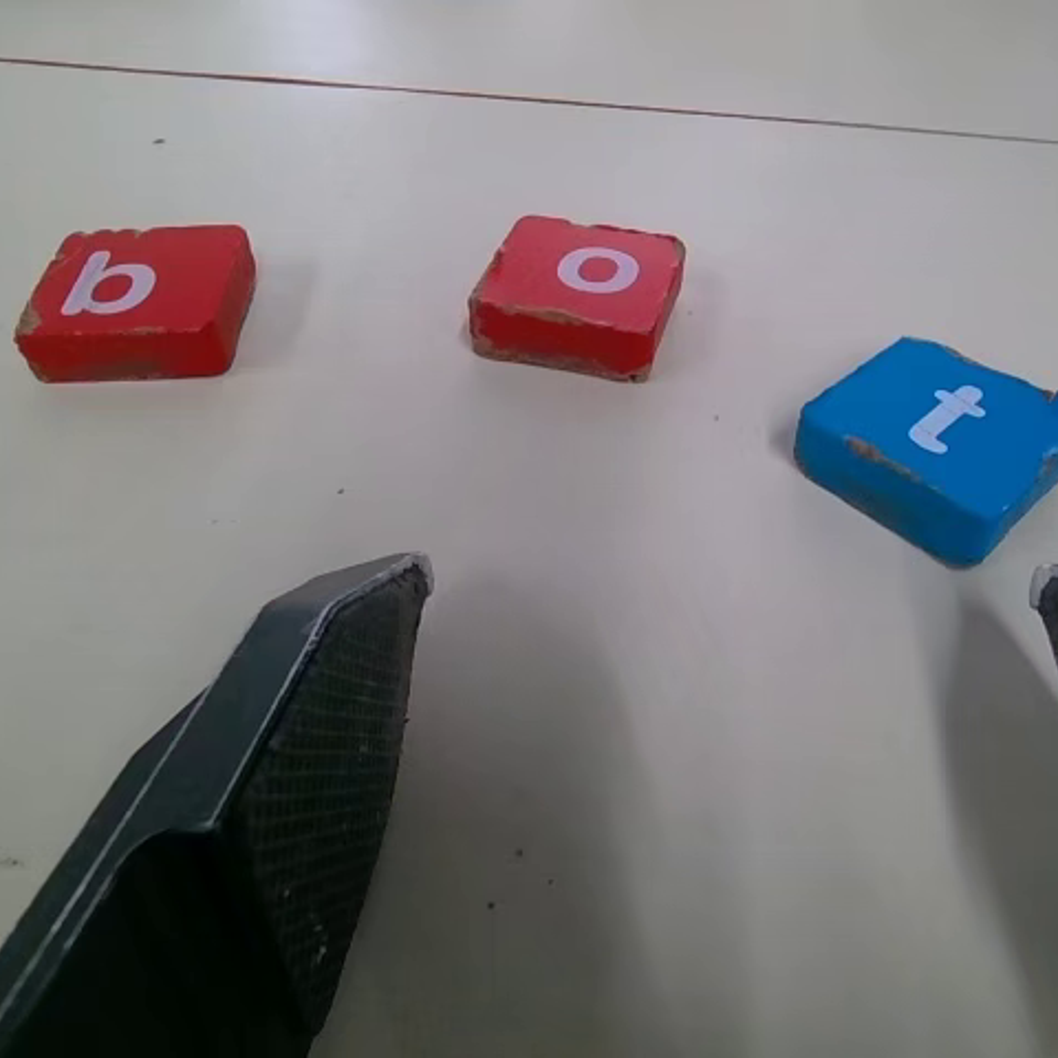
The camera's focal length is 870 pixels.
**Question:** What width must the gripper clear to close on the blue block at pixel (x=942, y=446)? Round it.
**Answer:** about 3 centimeters

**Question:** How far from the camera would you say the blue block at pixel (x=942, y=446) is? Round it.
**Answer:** about 12 centimeters

